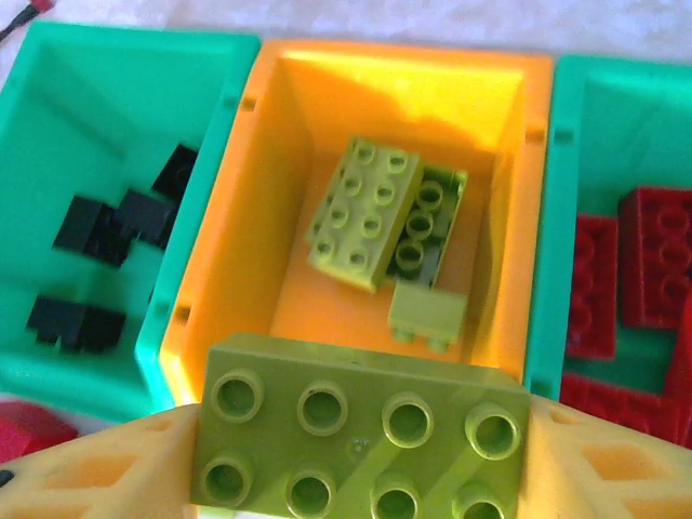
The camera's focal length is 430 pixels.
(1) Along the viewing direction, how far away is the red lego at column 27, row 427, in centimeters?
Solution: 20.9 centimeters.
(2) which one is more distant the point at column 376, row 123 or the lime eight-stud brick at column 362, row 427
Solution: The point at column 376, row 123.
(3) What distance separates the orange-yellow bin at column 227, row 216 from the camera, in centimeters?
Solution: 16.4 centimeters.
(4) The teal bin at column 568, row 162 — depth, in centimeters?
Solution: 14.9 centimeters.
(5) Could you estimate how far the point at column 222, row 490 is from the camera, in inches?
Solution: 3.1 inches.
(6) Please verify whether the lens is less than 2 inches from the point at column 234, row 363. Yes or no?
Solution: No.
